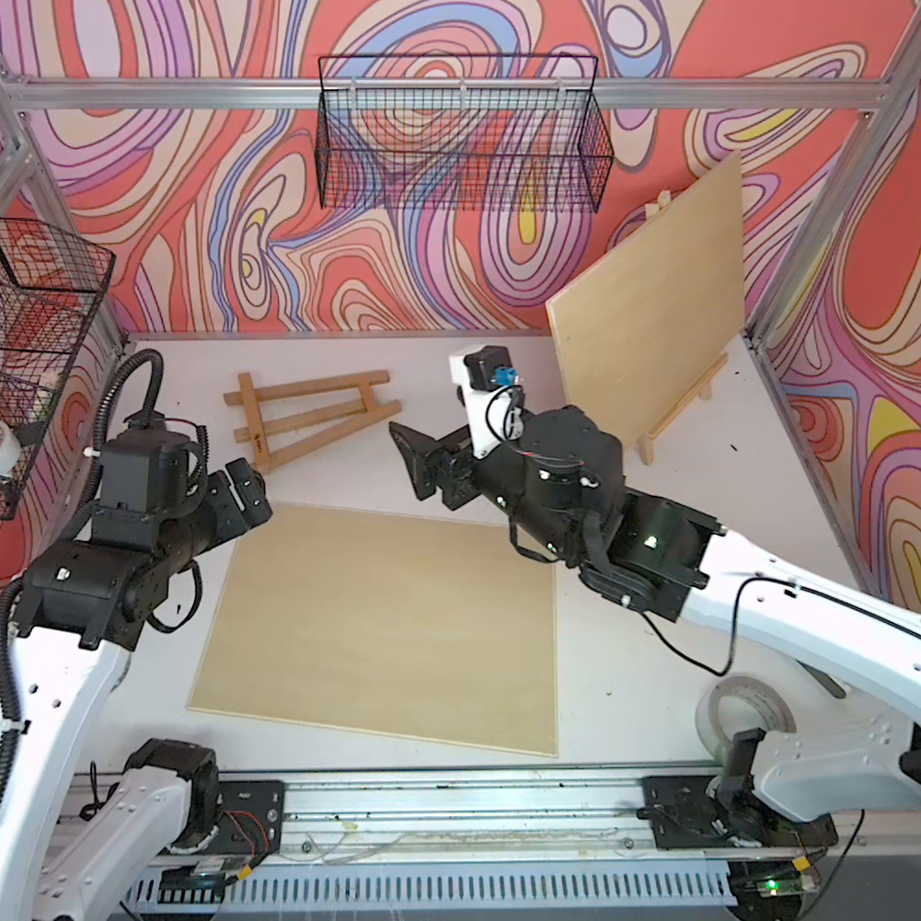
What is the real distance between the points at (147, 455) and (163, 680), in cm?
47.0
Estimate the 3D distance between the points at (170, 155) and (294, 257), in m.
0.246
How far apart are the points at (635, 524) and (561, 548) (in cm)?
5.9
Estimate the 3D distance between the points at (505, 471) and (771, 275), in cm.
87.1
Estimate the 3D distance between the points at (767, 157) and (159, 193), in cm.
92.4
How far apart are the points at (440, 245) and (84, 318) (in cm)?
57.2
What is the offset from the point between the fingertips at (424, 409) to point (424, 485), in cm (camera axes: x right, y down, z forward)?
-0.2, 6.5, -7.6
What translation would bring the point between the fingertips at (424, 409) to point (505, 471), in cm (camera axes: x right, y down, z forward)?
6.5, 5.0, -10.4
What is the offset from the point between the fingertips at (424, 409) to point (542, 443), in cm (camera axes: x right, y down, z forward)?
8.0, 2.1, -18.3
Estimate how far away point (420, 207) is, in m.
1.082
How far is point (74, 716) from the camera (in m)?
0.430
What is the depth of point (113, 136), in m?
0.973
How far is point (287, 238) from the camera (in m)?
1.107
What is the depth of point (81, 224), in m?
1.076
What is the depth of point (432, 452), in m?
0.575
